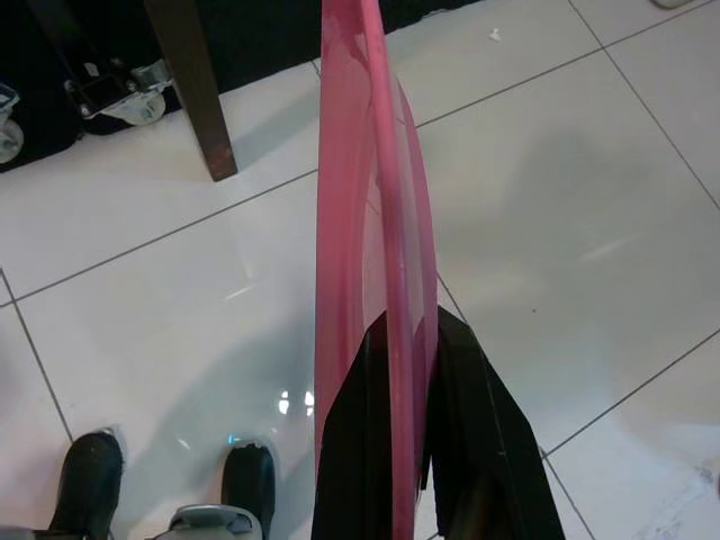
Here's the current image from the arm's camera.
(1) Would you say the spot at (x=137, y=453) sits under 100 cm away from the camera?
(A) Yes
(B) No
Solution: A
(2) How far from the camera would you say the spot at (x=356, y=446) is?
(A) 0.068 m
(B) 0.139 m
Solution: A
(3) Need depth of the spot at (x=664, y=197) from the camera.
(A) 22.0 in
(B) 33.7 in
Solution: B
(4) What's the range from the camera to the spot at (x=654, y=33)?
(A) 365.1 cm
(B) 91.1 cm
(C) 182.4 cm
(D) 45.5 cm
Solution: B
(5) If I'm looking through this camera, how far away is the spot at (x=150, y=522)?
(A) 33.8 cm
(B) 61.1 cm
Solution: B
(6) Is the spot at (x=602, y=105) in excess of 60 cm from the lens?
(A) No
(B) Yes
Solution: B
